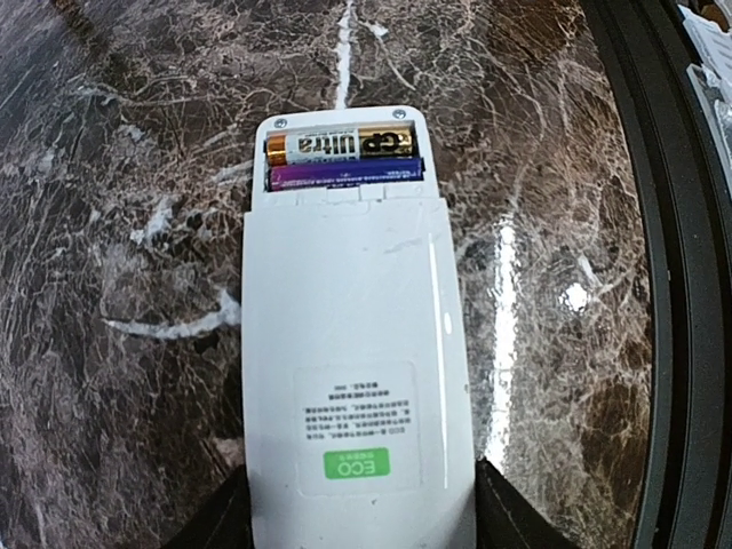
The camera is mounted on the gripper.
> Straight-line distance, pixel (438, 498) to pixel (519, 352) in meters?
0.047 m
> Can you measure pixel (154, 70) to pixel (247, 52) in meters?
0.044 m
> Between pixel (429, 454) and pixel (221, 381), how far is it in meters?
0.061 m
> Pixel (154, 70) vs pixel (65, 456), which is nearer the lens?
pixel (65, 456)
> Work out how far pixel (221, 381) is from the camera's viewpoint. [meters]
0.106 m
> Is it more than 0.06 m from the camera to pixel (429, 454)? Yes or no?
yes
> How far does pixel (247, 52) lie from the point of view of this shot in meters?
0.141 m
